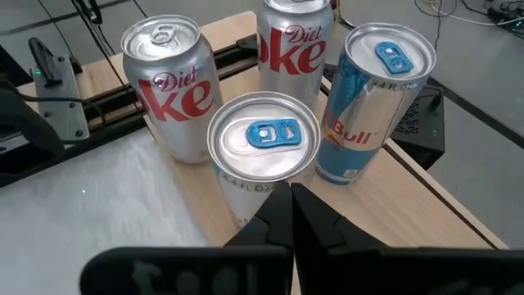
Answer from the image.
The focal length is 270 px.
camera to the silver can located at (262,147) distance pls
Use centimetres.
about 13.6cm

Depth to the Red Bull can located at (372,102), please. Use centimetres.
about 16.0cm

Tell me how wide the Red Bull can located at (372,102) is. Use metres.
about 0.050m

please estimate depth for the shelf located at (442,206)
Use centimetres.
about 24.4cm

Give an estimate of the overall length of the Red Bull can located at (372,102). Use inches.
about 5.5in

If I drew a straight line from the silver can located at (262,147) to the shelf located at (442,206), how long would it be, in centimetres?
about 20.4cm

